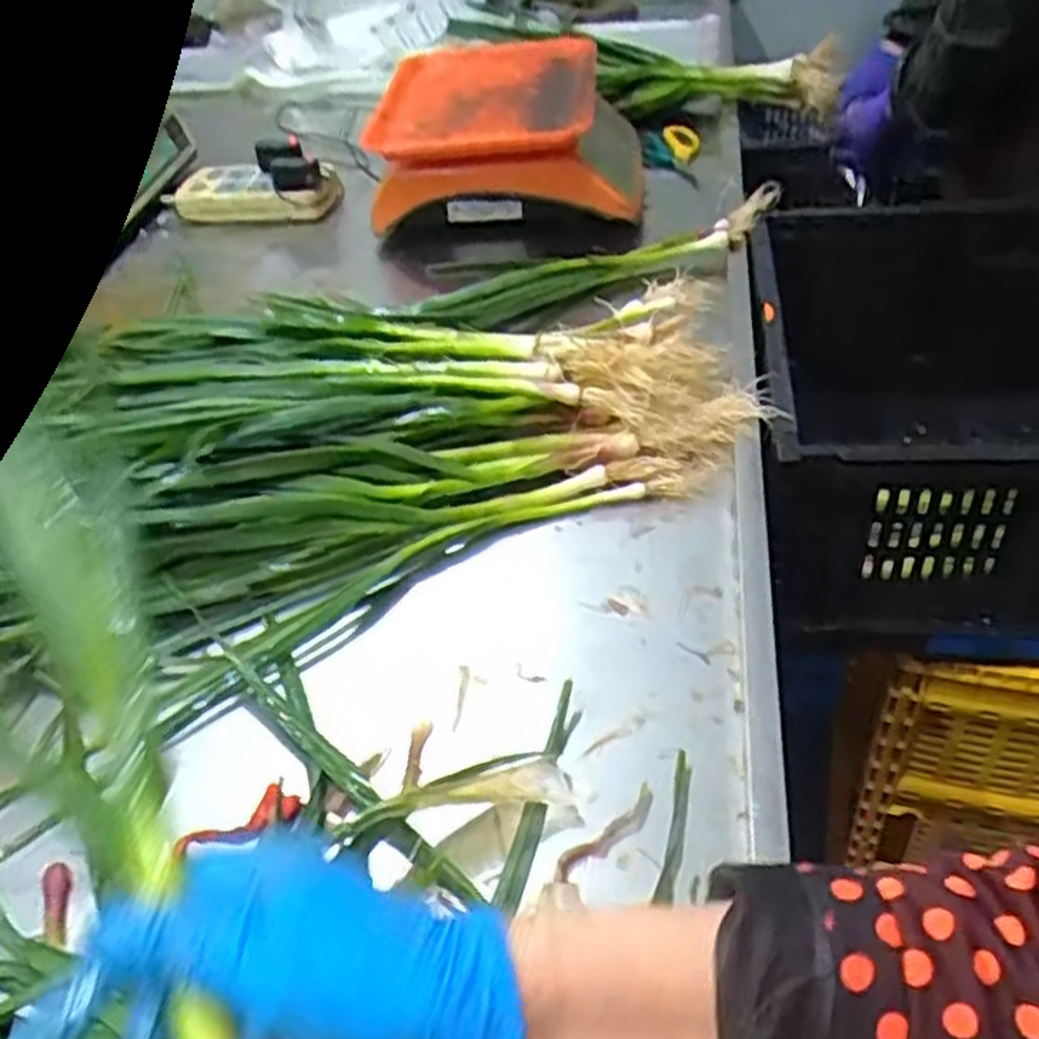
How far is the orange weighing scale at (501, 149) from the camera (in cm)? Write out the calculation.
Edges: (359, 140), (640, 140)
Physical size ≈ 29.6 cm
Size in the image = 640 - 359 = 281 px
Focal length ≈ 960 px
Distance from the camera = focal length * physical size / size in the image = 960 * 29.6 / 281 = 101.1 cm
